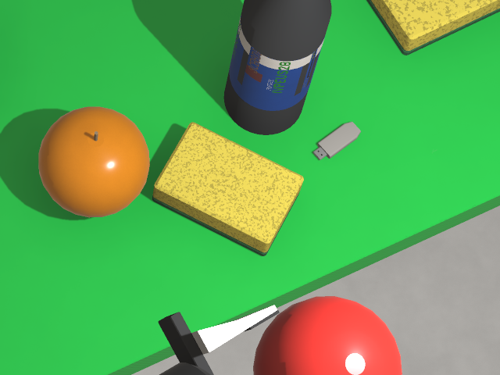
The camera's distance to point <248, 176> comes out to 1.3 meters.
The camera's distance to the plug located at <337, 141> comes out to 1.3 meters.
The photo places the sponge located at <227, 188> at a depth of 1.3 meters.
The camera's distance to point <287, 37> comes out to 1.2 meters.
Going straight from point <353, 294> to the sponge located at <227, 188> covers 1.0 meters.
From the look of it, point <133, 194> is 1.2 meters from the camera.
